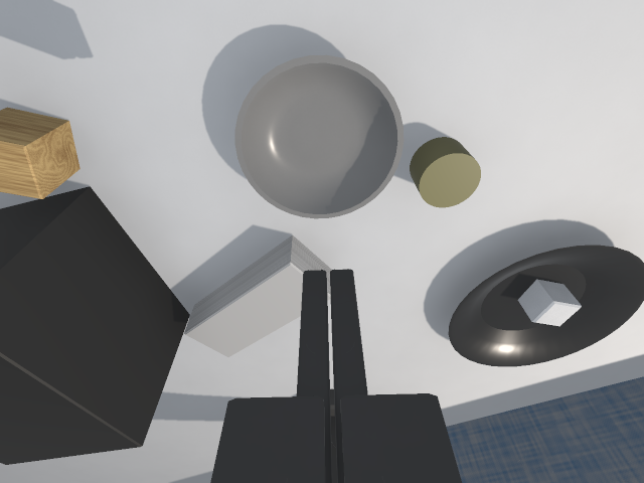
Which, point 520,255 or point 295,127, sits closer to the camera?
point 295,127

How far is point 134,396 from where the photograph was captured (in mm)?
197

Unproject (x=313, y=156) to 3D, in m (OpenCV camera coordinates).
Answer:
(-0.005, -0.048, 0.185)

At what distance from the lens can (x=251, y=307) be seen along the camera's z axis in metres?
0.225

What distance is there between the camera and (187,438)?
427mm

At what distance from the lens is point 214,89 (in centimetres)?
16.5

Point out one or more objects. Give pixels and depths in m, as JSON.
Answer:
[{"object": "block", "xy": [255, 300], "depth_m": 0.221}, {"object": "box", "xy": [78, 331], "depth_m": 0.170}, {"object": "cylinder", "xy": [444, 172], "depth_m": 0.173}, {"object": "plate", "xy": [521, 341], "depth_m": 0.294}, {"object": "bowl", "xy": [319, 137], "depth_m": 0.178}]

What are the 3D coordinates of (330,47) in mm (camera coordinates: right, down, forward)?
(4, -92, 155)

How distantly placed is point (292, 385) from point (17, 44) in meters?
0.334

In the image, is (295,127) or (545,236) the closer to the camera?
(295,127)

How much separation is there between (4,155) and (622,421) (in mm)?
641

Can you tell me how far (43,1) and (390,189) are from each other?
18.9 centimetres

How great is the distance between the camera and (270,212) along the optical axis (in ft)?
0.697

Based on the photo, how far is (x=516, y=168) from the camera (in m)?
0.197

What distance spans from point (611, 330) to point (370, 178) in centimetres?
25.1

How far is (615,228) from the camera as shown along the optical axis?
0.228 meters

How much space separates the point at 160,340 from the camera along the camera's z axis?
23.0 cm
